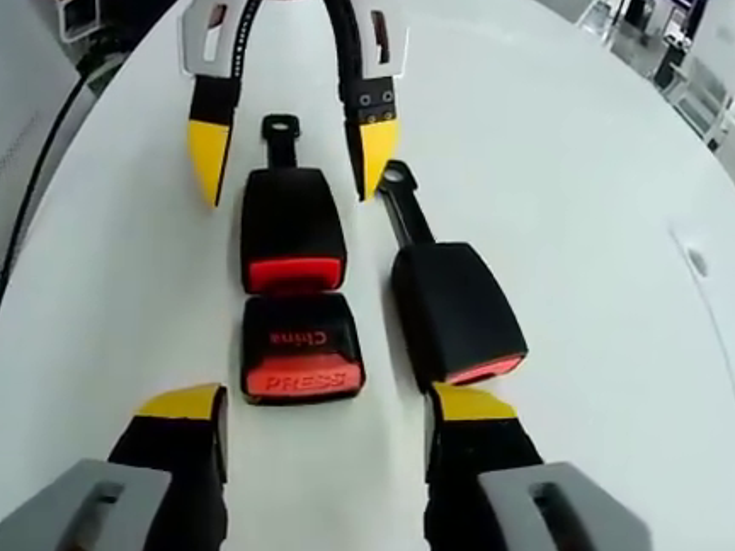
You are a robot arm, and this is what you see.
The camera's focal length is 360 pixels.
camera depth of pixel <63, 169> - 19.2 centimetres.
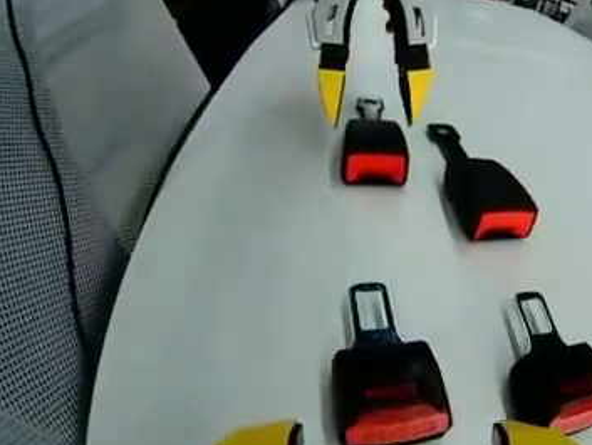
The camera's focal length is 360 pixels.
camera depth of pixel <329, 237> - 24.2 centimetres.
